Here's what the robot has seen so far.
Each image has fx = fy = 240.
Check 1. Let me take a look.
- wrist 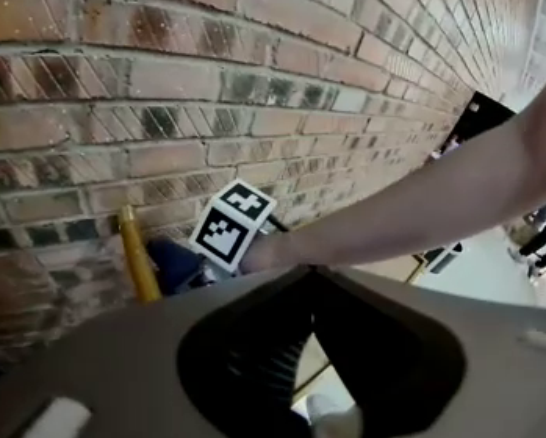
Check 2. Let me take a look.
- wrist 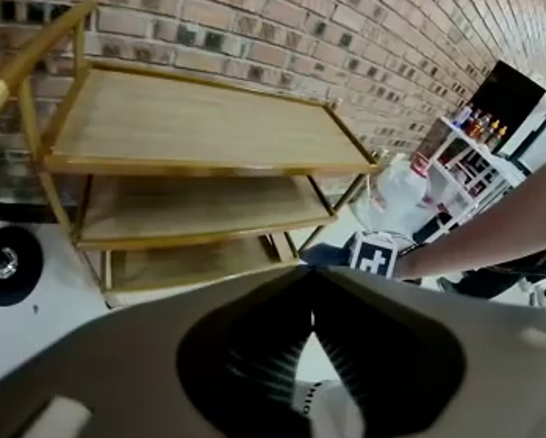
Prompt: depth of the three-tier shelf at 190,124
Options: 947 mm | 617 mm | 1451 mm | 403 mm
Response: 403 mm

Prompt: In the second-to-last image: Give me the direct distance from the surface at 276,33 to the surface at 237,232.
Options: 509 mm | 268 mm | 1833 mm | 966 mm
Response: 268 mm

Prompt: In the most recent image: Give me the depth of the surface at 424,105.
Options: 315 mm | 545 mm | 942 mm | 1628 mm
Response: 942 mm

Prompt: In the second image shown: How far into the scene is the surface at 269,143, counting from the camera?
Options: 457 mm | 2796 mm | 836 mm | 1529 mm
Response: 457 mm

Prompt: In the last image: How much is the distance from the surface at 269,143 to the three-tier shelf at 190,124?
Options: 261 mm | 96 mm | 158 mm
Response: 158 mm

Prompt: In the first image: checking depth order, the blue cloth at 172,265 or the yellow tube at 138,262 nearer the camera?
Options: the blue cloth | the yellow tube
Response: the yellow tube

